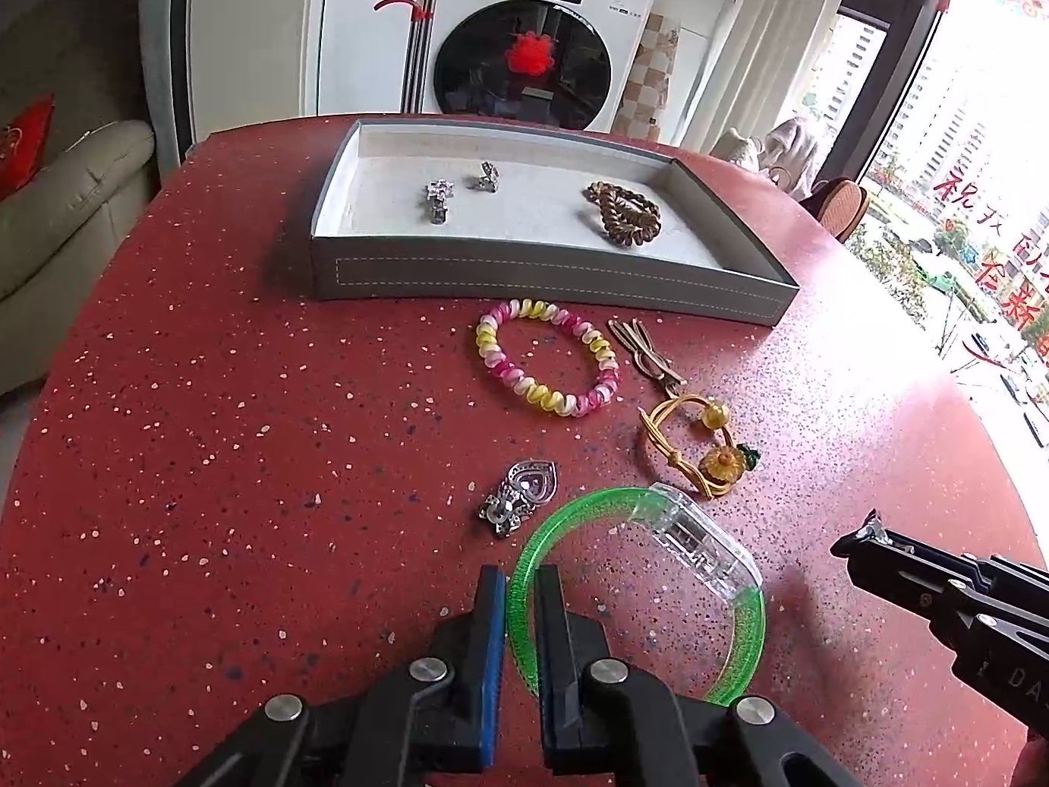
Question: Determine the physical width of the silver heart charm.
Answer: 16mm

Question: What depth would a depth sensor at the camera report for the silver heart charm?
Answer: 163mm

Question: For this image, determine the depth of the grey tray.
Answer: 226mm

